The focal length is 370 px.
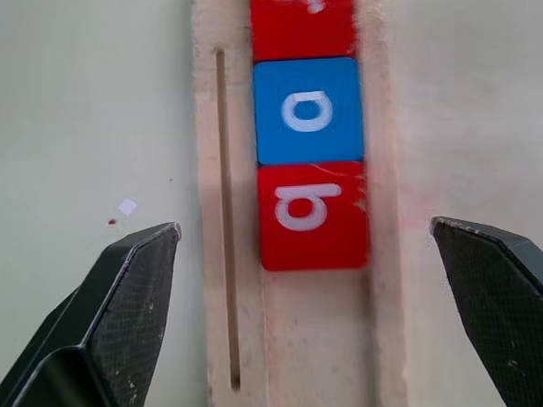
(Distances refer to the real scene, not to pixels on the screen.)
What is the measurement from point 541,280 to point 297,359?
0.069 meters

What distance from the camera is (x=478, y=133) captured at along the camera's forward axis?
0.111 m

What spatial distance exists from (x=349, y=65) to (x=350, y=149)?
2.5 cm

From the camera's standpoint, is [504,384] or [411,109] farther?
[411,109]

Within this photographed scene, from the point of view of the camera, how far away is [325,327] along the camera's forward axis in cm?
10.8

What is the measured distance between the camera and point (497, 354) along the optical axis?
0.073 meters

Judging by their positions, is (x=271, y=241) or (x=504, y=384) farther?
(x=271, y=241)

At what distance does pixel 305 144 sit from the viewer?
0.105 metres

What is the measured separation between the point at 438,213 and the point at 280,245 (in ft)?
0.161

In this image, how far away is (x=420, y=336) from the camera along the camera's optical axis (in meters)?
0.108

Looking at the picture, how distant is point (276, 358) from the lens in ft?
0.357

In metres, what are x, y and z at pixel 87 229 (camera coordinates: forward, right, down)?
(0.118, -0.060, 0.009)

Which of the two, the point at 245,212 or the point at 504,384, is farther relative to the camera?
the point at 245,212

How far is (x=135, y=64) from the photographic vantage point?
0.388ft

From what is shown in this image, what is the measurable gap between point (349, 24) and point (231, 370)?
109 millimetres

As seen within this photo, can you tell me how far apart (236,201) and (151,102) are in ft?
0.142

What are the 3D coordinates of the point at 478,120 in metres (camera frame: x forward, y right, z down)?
(0.111, 0.064, -0.026)

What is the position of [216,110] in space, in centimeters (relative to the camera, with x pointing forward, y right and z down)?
(11.2, -1.7, -2.8)

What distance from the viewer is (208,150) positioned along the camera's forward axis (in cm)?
11.2

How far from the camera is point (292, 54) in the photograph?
107 millimetres
